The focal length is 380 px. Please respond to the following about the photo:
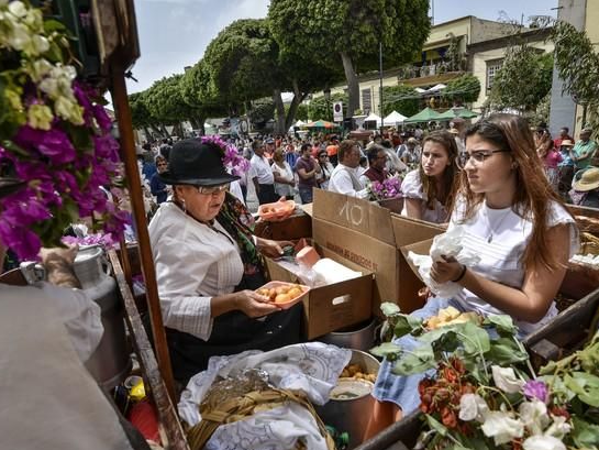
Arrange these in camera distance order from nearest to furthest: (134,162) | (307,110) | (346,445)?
(134,162), (346,445), (307,110)

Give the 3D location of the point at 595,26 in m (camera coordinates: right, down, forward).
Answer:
(8.57, -5.74, 10.98)

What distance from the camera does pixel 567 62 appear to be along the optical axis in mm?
9813

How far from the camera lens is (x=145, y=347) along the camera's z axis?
138 centimetres

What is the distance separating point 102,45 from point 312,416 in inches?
57.1

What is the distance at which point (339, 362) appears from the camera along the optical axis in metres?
1.93

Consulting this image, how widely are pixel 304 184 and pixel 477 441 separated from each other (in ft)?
25.0

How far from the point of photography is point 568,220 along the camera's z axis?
170 cm

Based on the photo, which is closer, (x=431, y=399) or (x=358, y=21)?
(x=431, y=399)

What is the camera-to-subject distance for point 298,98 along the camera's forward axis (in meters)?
24.3

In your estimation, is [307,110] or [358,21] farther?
[307,110]

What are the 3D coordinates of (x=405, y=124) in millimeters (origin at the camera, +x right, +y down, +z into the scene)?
(7806, -7417, 28220)

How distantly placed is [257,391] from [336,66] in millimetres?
19406

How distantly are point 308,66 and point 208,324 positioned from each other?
74.7ft

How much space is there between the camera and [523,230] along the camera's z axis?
1.81 meters

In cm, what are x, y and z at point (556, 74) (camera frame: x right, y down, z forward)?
(722, -423, 1066)

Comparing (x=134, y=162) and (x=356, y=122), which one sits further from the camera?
(x=356, y=122)

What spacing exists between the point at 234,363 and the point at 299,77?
23456 millimetres

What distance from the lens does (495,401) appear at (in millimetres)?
1015

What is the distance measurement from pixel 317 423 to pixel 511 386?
86cm

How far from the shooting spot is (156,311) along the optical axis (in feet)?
3.94

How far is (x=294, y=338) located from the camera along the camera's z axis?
233 cm

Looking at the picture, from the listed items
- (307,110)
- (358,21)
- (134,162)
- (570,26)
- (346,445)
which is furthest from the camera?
(307,110)
